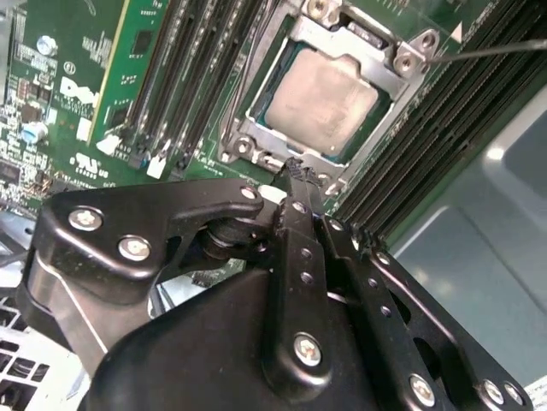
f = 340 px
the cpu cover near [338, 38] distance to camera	5.7 inches
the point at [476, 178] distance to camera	7.0 inches
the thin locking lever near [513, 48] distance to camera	4.4 inches
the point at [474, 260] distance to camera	6.3 inches
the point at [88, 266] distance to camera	2.5 inches
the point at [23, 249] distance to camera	8.1 inches
